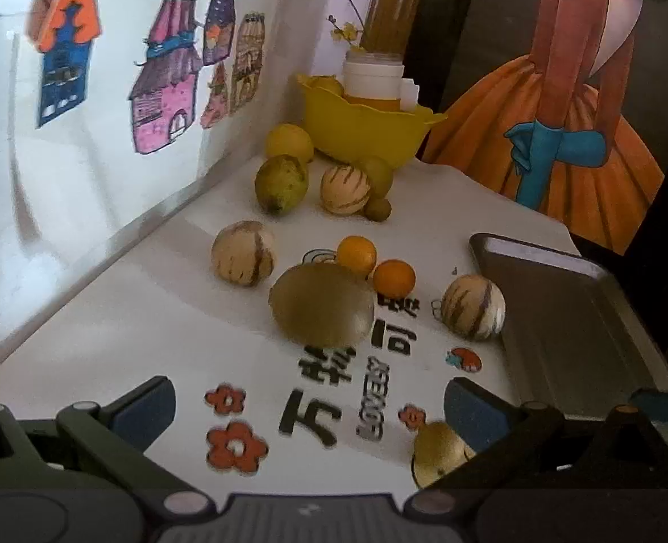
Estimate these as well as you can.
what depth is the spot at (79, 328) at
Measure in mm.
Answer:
The camera is 212 mm from the spot at (79, 328).
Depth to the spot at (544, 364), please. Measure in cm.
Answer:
It's roughly 31.3 cm from the lens.
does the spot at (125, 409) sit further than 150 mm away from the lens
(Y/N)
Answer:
N.
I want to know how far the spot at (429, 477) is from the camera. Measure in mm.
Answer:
It's 201 mm away.
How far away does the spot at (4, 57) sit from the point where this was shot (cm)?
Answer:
The spot at (4, 57) sits about 12.1 cm away.
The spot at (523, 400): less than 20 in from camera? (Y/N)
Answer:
Y.
